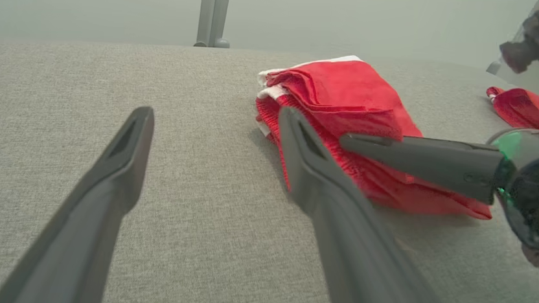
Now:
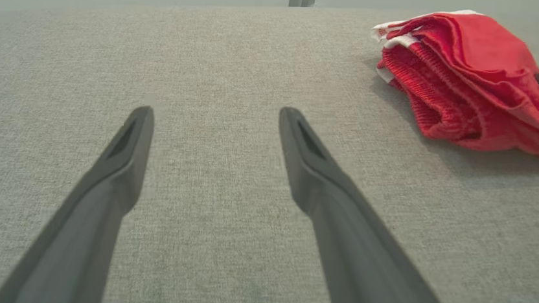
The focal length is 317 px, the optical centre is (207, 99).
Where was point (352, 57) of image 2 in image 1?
[236, 108]
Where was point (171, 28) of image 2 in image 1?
[50, 71]
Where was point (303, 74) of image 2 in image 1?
[184, 128]
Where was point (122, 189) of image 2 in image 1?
on the gripper
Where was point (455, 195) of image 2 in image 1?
[317, 262]
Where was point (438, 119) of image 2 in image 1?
hidden
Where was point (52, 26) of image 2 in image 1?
out of view
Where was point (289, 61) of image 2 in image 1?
[173, 113]
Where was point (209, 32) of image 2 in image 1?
[93, 78]
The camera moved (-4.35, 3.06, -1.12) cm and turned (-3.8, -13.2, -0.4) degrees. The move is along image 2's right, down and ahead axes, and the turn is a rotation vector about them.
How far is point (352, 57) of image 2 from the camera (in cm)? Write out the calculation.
Same point in image 1: (236, 108)
Lens distortion: small
Without the rotation = (236, 108) rotated by (3.8, 13.2, 0.4) degrees = (313, 87)
Disparity in x = 313 - 352 = -39 px
Pixels from centre = 313 - 207 = 106 px
Depth = (focal length * move right - pixels from centre * move ahead) / disparity = (317 * (-4.35) - 106 * (-1.12)) / (-39) = (-1378.95 - (-118.72)) / (-39) = -1260.23 / (-39) = 32.3 cm
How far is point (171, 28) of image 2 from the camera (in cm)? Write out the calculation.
Same point in image 1: (50, 71)
Lens distortion: small
Without the rotation = (50, 71) rotated by (3.8, 13.2, 0.4) degrees = (132, 52)
Disparity in x = 132 - 171 = -39 px
Pixels from centre = 132 - 207 = -75 px
Depth = (focal length * move right - pixels from centre * move ahead) / disparity = (317 * (-4.35) - (-75) * (-1.12)) / (-39) = (-1378.95 - 84) / (-39) = -1462.95 / (-39) = 37.5 cm
